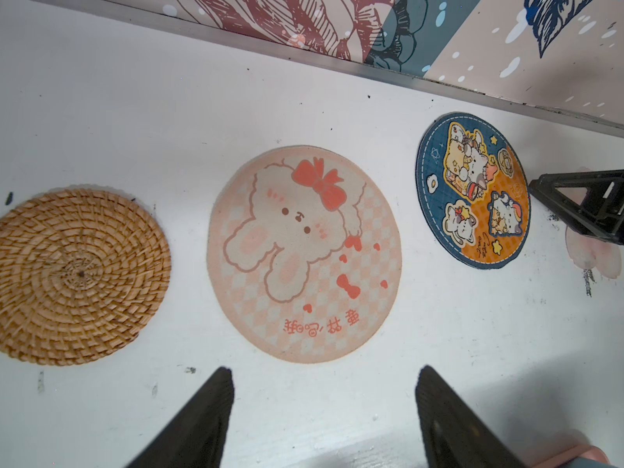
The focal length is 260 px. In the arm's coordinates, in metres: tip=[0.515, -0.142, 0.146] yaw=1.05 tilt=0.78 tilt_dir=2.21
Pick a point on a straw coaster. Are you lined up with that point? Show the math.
Straw coaster: pixel (68, 268)
Where the gripper would land if lowered vertically: (266, 332)
Offset right in the image ~ -0.132 m
Offset up in the image ~ 0.044 m
Image right, in the arm's axes = (cos(yaw), sin(yaw)) = (cos(1.05), sin(1.05)) = (0.498, 0.867)
Image up, in the arm's axes = (-sin(yaw), cos(yaw)) = (-0.867, 0.498)
Move = offset right * image right + offset up * image up = -0.132 * (0.498, 0.867) + 0.044 * (-0.867, 0.498) = (-0.104, -0.093) m
Target = tip + move = (0.515, -0.142) + (-0.104, -0.093) = (0.411, -0.235) m
Distance to move = sqrt((-0.104)**2 + (-0.093)**2) = 0.140 m
Lined up (within 0.02 m)? 0.140 >= 0.02, so no
